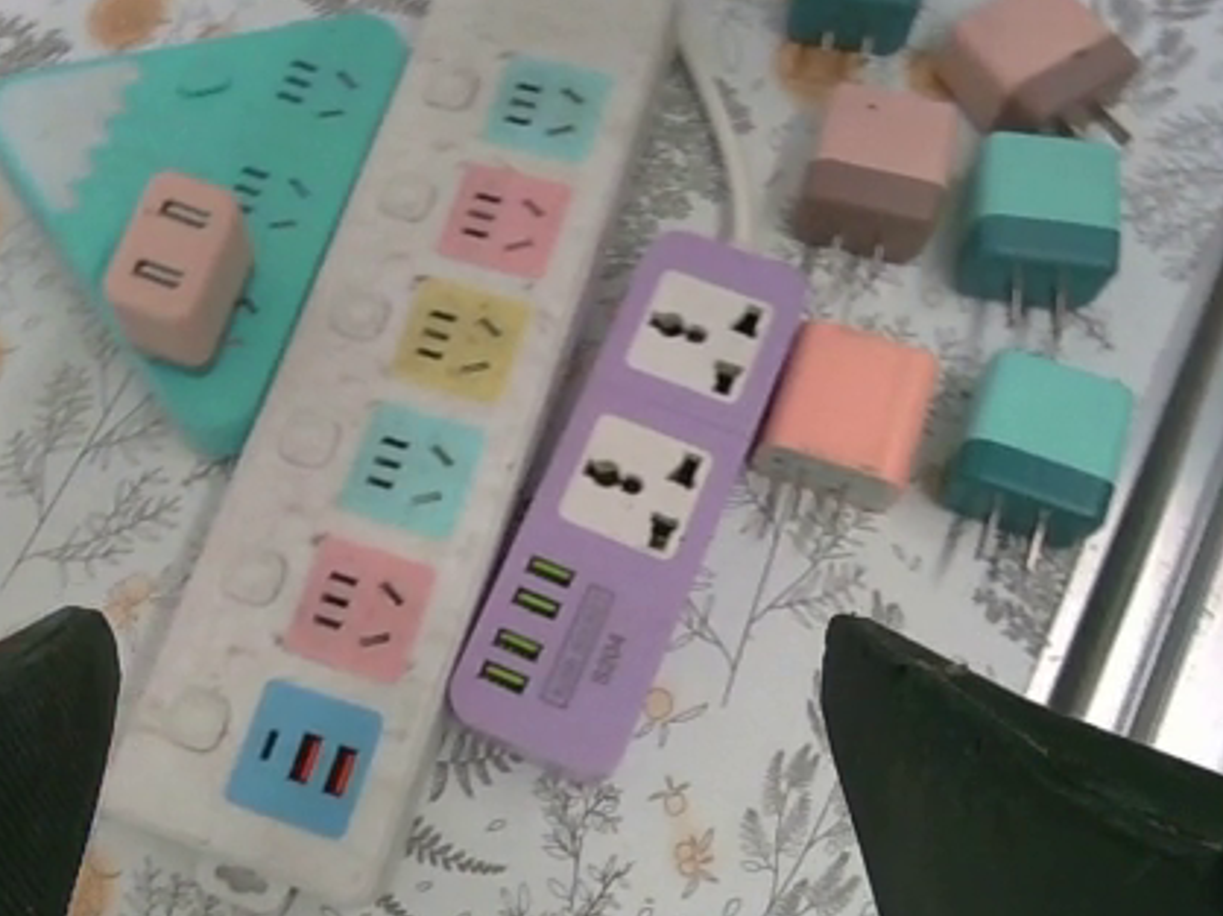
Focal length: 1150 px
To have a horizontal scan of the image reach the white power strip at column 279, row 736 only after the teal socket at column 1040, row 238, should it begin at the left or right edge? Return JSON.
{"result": "right"}

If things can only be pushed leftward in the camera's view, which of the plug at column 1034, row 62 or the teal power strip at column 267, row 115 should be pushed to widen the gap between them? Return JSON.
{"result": "the teal power strip"}

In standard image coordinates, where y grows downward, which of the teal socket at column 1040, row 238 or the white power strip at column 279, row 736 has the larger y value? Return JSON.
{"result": "the white power strip"}

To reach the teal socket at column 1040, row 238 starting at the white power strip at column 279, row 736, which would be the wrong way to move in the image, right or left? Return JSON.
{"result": "left"}

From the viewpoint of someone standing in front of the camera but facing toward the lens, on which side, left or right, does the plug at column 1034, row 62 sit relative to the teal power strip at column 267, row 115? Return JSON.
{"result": "left"}

